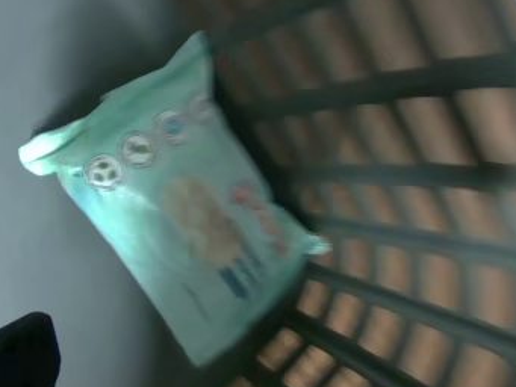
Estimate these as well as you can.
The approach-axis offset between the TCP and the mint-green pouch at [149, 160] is 10.4 cm.
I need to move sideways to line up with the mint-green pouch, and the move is 5.4 cm left.
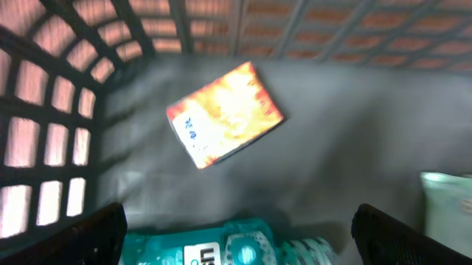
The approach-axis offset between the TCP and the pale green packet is 8.0 cm.
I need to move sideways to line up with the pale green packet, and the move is 16.9 cm right.
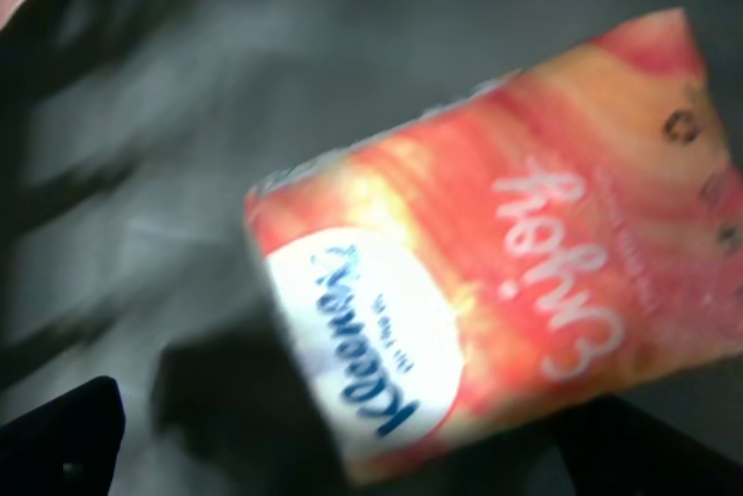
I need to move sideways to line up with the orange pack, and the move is 2.8 cm right.
